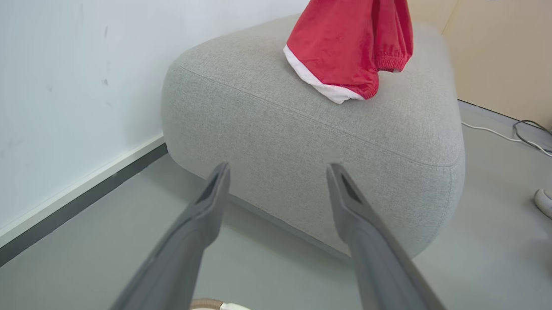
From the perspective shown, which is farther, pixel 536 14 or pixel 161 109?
pixel 536 14

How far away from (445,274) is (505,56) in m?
1.115

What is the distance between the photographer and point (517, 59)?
1.039 meters

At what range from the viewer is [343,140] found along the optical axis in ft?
1.138

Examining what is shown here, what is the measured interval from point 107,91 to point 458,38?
1412 mm

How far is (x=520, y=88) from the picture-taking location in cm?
108.1

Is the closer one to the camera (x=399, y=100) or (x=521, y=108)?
(x=399, y=100)

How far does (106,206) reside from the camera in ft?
1.725

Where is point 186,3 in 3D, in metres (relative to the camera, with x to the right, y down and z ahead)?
(-0.203, -0.346, 0.551)

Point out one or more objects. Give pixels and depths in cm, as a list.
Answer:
- white wall (30, 71): 35.0 cm
- seat (306, 122): 35.9 cm

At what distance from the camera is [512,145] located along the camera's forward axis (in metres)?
0.998

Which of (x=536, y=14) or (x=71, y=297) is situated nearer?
(x=71, y=297)

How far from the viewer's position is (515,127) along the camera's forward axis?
3.626 feet

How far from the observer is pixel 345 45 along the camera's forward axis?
0.355 m

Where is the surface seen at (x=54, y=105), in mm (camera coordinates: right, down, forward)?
(-373, -85, 396)

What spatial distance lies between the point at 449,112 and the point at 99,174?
688 mm

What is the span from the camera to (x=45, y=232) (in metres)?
0.452

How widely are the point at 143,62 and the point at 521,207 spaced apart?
1129 millimetres
